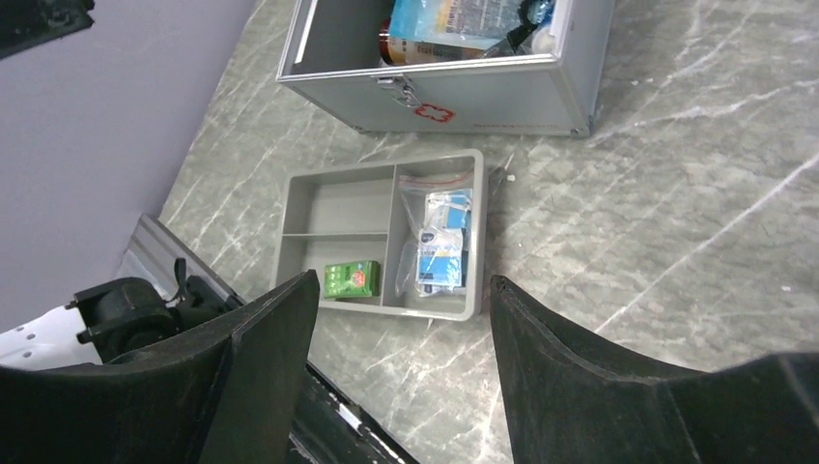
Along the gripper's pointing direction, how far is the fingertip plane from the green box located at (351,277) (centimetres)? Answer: 14.7 centimetres or so.
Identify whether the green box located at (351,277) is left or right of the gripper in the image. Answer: Left!
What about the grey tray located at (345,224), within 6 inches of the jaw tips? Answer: No
